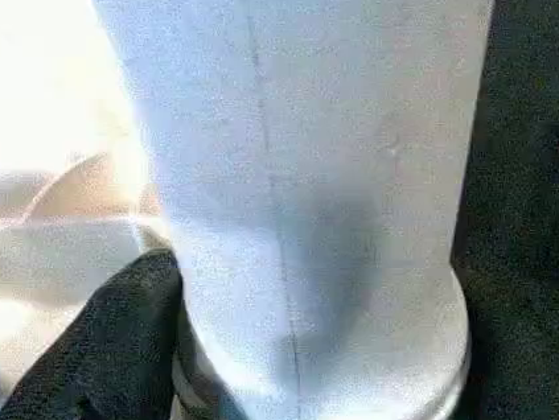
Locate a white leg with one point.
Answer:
(303, 172)

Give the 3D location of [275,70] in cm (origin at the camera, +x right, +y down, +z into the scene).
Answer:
(0.0, -1.3, 4.9)

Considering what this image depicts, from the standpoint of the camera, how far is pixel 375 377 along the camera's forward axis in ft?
0.244

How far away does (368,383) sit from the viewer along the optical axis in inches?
2.94

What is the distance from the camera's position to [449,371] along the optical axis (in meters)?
0.079

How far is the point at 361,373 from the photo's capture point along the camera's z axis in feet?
0.242

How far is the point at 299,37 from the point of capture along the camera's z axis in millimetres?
48

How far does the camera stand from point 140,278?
0.086 meters

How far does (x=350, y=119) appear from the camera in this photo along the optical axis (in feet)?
0.171

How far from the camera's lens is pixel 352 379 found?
74mm

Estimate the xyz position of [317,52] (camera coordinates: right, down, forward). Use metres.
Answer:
(0.003, -0.015, 0.048)
